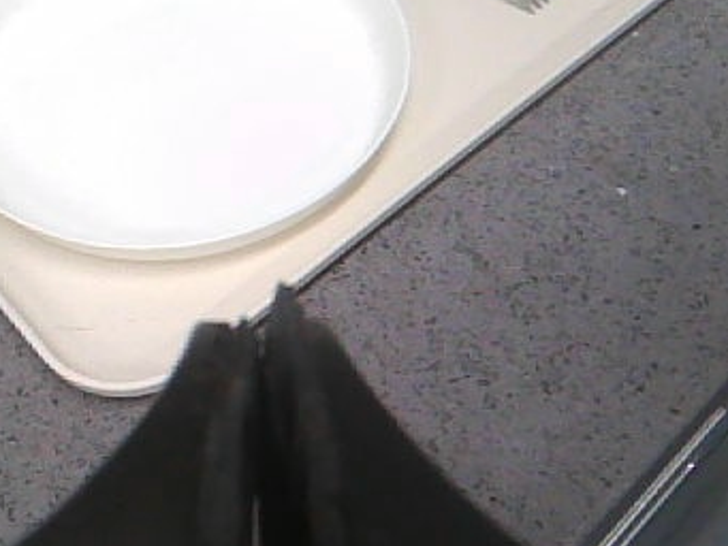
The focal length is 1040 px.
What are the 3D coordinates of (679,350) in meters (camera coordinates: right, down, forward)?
(0.099, 0.024, 0.347)

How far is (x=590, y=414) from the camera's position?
33.4 centimetres

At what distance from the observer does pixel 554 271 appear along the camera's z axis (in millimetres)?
363

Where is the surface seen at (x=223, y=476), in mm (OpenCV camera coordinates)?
(-11, 16, 85)

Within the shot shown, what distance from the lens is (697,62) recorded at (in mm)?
417

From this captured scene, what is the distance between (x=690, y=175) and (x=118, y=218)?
0.20 metres

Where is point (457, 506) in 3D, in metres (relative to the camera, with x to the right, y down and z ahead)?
(0.007, 0.018, 0.084)

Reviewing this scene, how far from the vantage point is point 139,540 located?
7.4cm

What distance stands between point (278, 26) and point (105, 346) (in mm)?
156

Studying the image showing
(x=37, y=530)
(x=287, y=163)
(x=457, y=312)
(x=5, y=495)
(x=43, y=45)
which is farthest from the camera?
(x=43, y=45)

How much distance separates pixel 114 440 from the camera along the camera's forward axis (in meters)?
0.32

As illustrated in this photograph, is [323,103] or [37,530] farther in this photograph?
[323,103]

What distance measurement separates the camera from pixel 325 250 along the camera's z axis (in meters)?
0.36

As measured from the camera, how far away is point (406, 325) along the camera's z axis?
13.78 inches

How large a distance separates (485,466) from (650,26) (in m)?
0.20

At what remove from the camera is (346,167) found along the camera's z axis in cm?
37.3

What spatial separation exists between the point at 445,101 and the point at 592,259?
3.34 inches

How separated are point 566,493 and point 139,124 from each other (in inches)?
7.83

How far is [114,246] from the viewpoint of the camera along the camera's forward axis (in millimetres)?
348

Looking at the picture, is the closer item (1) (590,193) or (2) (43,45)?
(1) (590,193)

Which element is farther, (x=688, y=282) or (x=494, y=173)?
(x=494, y=173)

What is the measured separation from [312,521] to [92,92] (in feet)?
1.13

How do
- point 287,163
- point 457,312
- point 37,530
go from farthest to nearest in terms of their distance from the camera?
point 287,163 > point 457,312 > point 37,530
